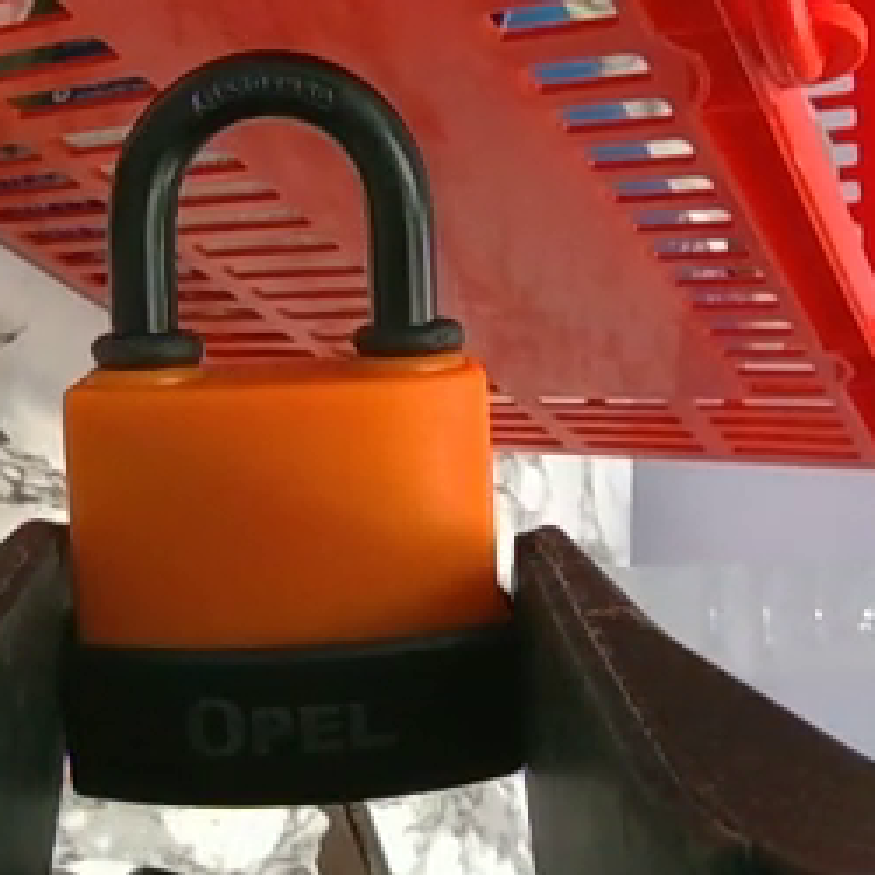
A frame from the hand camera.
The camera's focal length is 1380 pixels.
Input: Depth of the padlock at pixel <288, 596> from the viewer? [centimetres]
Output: 13 centimetres from the camera.
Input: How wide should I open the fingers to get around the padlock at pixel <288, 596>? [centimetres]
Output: Approximately 4 centimetres.
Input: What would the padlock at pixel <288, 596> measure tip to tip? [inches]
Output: Roughly 3 inches.
